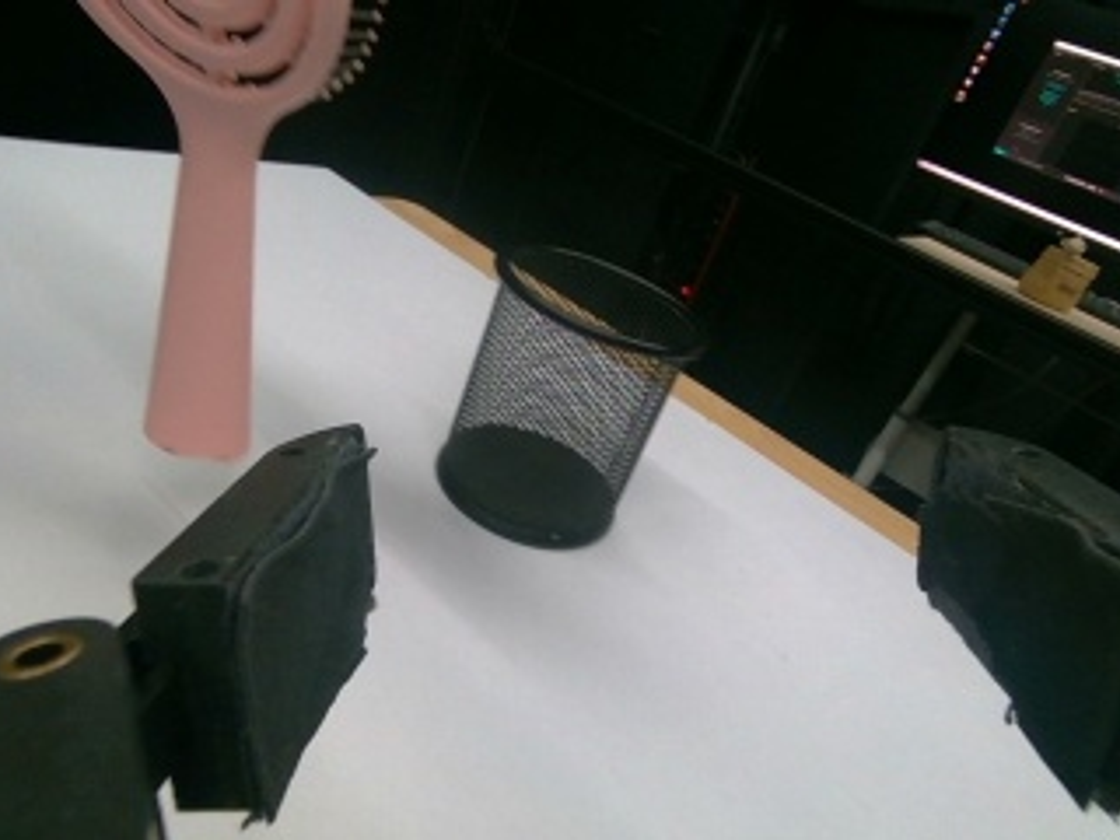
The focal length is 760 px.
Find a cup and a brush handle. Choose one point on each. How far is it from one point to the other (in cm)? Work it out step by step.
Cup: pixel (593, 341), depth ≈ 26.6 cm
Brush handle: pixel (204, 327), depth ≈ 21.0 cm
Offset in the image plane ≈ 10.8 cm
Depth offset = 26.6 − 21.0 = 5.6 cm
Distance = √(offset in the image plane² + depth offset²) = √(10.8² + 5.6²) = 12.2 cm
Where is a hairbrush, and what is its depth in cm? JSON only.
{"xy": [243, 61], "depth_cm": 17.4}
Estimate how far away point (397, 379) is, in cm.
38.7
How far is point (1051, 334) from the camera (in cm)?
103.0
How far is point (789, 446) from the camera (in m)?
0.553
